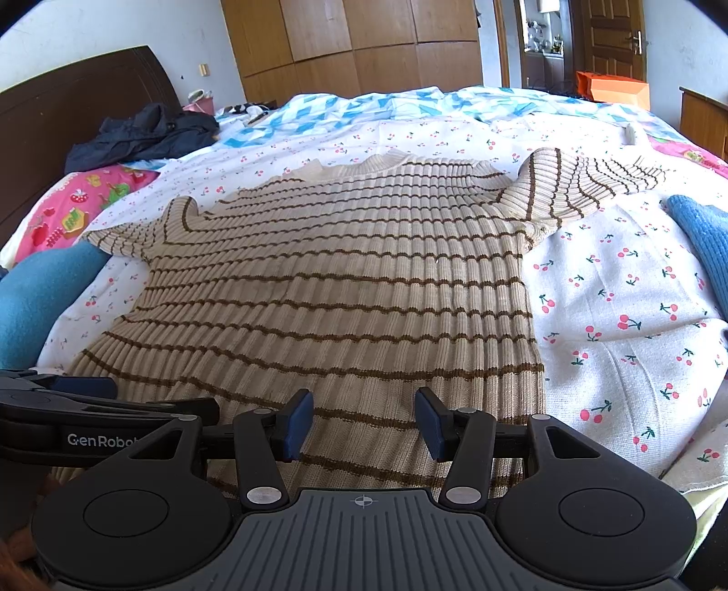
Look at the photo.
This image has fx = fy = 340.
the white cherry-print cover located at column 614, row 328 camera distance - 181 millimetres
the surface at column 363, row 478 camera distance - 139 millimetres
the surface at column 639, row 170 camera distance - 295 millimetres
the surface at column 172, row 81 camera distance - 1268 millimetres
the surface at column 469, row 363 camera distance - 171 millimetres
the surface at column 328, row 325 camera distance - 216 millimetres
